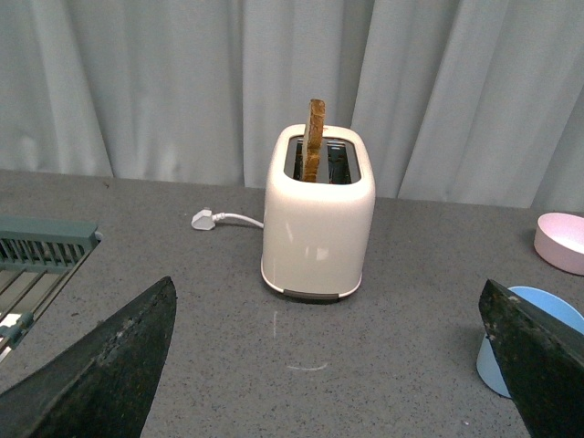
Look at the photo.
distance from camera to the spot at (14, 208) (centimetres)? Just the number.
64.7
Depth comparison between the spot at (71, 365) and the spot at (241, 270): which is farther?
spot at (241, 270)
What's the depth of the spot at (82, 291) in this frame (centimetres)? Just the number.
48.2
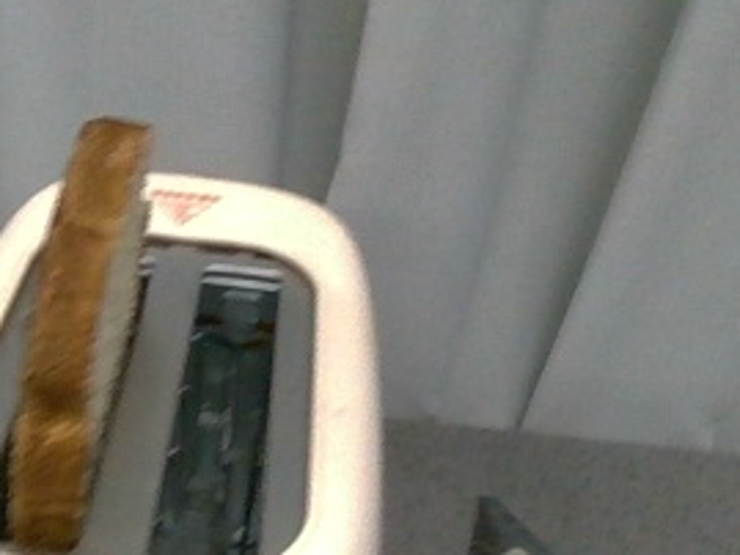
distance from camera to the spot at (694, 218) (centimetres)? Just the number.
50.4
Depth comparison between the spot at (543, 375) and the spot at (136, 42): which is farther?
spot at (543, 375)
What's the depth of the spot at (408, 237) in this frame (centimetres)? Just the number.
51.2
